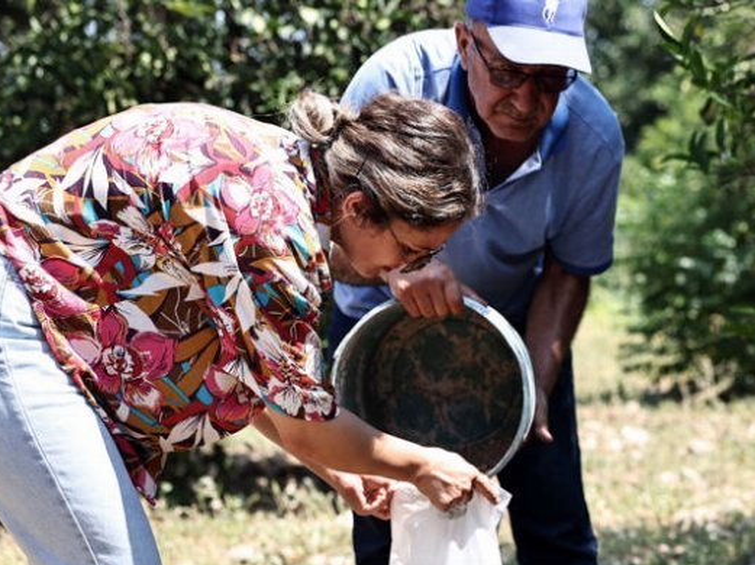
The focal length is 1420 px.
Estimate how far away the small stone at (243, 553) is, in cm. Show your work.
Endpoints: (227, 555), (259, 555)
True size ~ 10.7 cm
Size in pixels = 259 - 227 = 32 px
Depth = focal length * true size / size in pixels = 1420 * 10.7 / 32 = 474.8 cm
